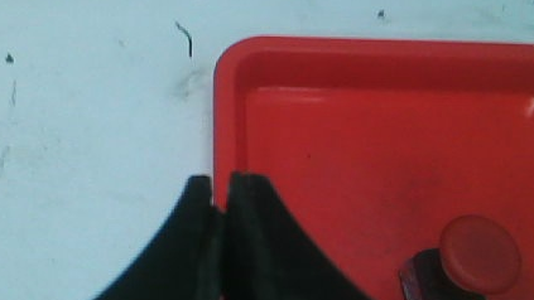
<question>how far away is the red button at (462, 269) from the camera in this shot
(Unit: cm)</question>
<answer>Maybe 28.6 cm.</answer>
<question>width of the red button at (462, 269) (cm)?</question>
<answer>It's about 3.7 cm across.</answer>
